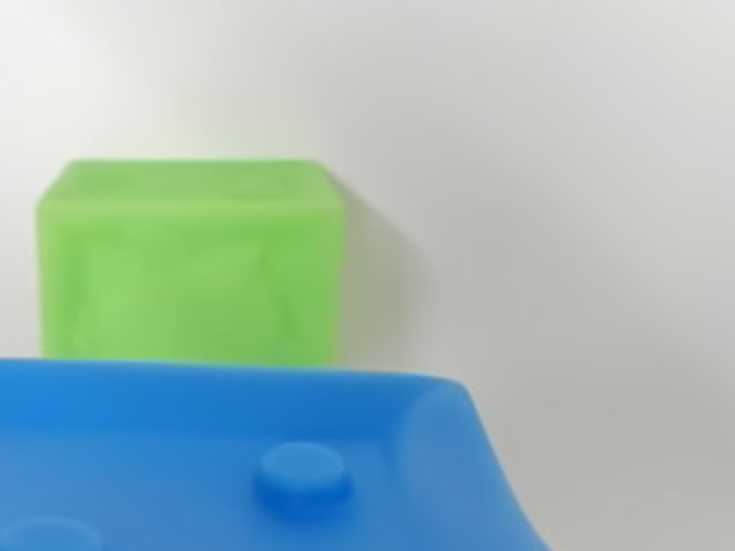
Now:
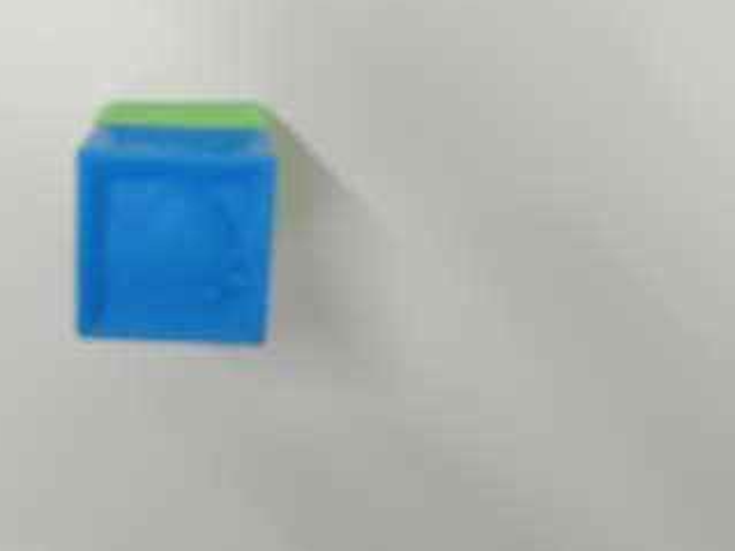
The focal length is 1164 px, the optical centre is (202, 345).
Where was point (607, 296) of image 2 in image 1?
out of view
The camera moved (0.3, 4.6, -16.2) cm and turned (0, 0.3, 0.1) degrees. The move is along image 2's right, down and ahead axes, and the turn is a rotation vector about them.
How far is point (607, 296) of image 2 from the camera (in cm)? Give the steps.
Match in image 1: out of view, so can't triangulate
Estimated depth: about 43.0 cm
